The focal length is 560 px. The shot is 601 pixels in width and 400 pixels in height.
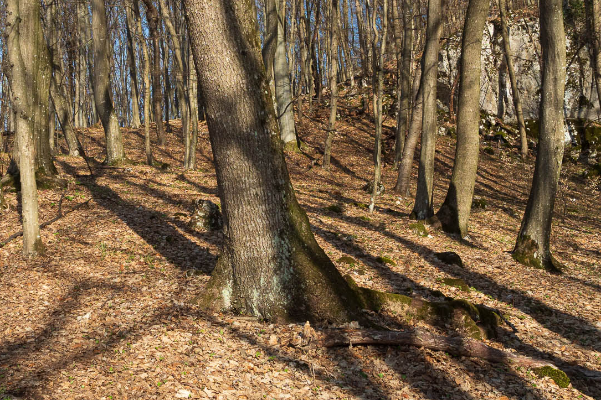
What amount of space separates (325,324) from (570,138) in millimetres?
19718

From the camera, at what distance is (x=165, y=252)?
801cm

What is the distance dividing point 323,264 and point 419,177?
6.14 meters

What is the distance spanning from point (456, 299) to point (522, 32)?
20447 millimetres

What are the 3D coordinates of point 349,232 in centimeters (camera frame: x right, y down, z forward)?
(81, 57, 1008)

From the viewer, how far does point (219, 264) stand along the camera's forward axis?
6062mm

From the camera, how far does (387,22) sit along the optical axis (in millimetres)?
16028

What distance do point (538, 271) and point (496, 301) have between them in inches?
83.4

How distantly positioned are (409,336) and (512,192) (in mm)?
13992

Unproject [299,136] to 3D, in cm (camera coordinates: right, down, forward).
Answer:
(-9, -248, 2236)

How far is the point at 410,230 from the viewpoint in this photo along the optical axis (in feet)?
35.7

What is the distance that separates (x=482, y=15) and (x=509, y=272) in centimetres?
443

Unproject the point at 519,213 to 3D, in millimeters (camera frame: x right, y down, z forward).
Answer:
(5564, 355, 15566)

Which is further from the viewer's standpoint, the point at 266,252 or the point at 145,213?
the point at 145,213

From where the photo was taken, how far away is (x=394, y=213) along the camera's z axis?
41.2ft

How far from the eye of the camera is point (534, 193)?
1000 cm

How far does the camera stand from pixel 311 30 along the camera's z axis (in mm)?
29594

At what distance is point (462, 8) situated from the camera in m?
30.3

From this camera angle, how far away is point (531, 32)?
24.2m

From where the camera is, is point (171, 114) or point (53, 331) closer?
point (53, 331)

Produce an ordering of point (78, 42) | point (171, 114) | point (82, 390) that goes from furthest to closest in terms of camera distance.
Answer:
point (171, 114) > point (78, 42) > point (82, 390)

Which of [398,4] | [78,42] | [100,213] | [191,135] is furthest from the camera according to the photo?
[78,42]

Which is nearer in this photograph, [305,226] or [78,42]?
[305,226]
